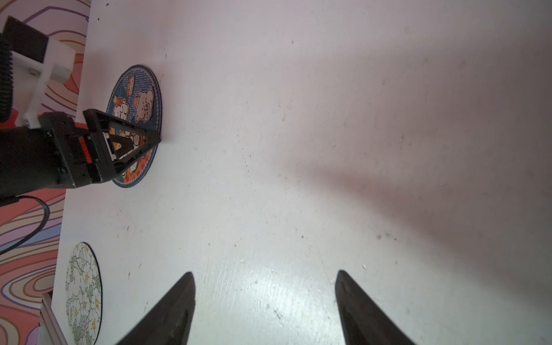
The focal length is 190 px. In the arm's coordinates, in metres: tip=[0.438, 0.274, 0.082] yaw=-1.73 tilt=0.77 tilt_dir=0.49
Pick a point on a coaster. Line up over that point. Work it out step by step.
Coaster: at (135, 101)
Going straight down, the gripper lands at: (311, 251)
Gap right in the image: about -0.284 m
Gap up in the image: about 0.179 m
Image right, in the arm's axes = (cos(yaw), sin(yaw)) = (cos(-1.73), sin(-1.73)) = (-0.159, -0.987)
Image up, in the arm's axes = (-sin(yaw), cos(yaw)) = (0.987, -0.159)
Move = gap right * image right + gap up * image up = -0.284 * (-0.159, -0.987) + 0.179 * (0.987, -0.159) = (0.222, 0.252) m
Goal = tip + move = (0.438, 0.274) + (0.222, 0.252) = (0.660, 0.526) m
Length of the move = sqrt(0.222^2 + 0.252^2) = 0.336 m
Already lined up (within 0.02 m)? 0.336 >= 0.02, so no
